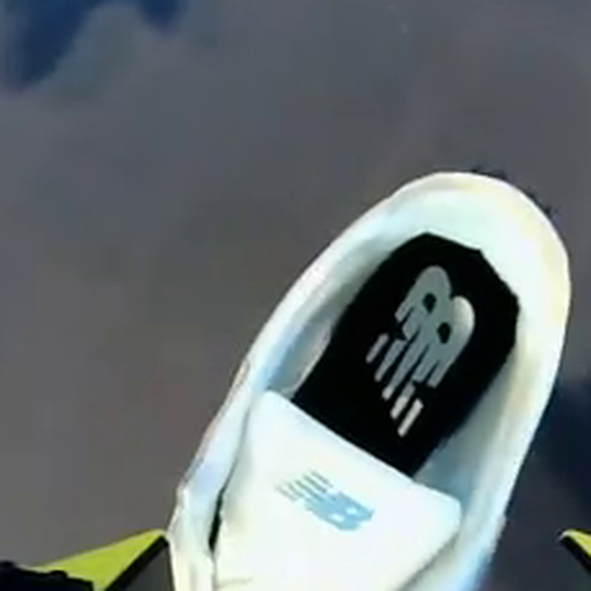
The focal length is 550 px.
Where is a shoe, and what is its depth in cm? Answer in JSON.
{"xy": [347, 489], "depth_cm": 14.4}
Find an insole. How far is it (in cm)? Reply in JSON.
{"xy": [419, 341], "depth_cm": 20.2}
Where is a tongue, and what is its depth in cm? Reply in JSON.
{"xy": [323, 535], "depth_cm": 14.6}
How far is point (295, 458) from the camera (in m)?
0.147
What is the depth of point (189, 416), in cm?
25.2
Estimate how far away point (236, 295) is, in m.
0.252
